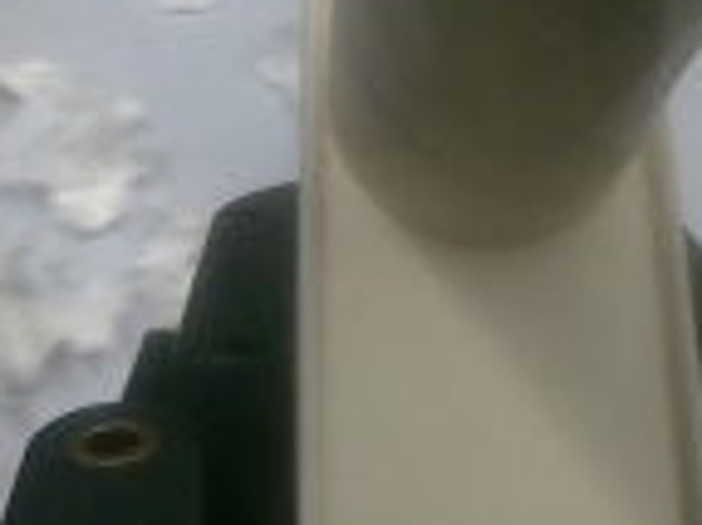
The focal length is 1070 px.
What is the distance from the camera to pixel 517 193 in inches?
3.33

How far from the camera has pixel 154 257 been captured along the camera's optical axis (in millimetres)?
274

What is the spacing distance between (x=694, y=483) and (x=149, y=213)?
0.731ft

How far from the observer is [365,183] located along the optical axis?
0.290 feet

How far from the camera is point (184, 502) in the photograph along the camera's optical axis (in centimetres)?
6.7

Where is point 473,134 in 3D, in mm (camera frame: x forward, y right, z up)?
(80, 9, 10)

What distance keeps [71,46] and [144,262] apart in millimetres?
83

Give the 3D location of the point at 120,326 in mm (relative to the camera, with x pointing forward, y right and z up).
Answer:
(259, -56, -15)

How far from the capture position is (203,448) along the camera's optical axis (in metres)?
0.080

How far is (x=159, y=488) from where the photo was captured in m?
0.068

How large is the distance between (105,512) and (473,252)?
3.6 cm

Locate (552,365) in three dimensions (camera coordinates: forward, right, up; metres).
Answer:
(0.080, 0.015, -0.008)

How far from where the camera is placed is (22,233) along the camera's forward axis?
0.267 m

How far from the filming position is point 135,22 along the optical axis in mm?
328

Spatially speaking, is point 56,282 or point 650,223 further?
point 56,282

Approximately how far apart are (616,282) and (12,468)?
17.8 centimetres

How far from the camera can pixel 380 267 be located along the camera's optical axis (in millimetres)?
85

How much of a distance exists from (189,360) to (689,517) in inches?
1.52
